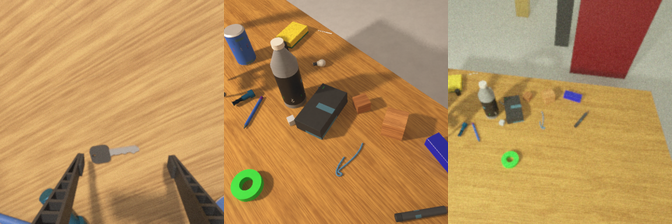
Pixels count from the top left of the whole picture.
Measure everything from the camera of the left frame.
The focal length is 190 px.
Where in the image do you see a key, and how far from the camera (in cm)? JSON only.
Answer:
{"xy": [107, 152], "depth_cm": 17.5}

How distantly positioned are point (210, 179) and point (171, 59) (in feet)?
0.429

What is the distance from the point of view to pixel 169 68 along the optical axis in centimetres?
14.5

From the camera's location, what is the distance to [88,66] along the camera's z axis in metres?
0.144

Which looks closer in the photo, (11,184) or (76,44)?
(76,44)

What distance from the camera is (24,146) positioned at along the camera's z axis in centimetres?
17.6

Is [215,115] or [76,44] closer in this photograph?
[76,44]

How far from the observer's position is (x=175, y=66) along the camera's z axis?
14.4cm

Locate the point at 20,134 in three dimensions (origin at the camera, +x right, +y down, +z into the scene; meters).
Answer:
(-0.084, 0.021, 0.171)

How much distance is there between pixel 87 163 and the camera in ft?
0.605

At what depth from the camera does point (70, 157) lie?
181 millimetres

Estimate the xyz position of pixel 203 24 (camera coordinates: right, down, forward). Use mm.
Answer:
(64, -61, 132)

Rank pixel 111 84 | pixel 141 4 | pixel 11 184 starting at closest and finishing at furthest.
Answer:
pixel 141 4
pixel 111 84
pixel 11 184

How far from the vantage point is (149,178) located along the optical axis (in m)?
0.191

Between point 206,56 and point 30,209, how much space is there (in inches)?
9.26

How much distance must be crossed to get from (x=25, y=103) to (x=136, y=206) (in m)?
0.159

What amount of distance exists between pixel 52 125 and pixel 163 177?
12.0 cm

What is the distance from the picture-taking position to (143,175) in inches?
7.49
